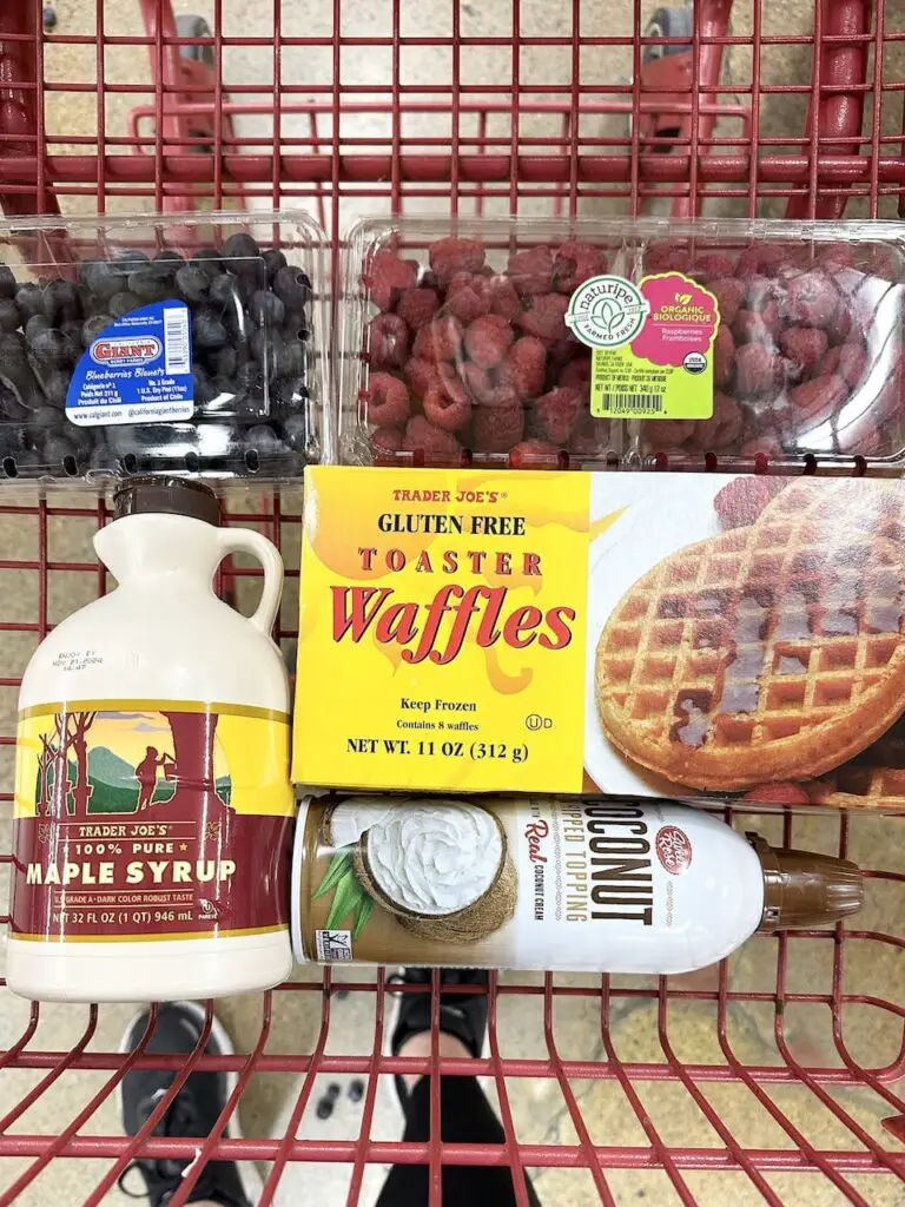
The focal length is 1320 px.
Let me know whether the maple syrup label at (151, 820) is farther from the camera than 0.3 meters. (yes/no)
Yes.
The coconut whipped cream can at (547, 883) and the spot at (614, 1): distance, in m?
0.550 meters.
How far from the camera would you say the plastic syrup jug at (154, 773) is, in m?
0.517 meters.
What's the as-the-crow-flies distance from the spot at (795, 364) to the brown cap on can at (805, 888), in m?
0.223 meters.
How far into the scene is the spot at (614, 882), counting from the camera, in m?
0.546 meters.
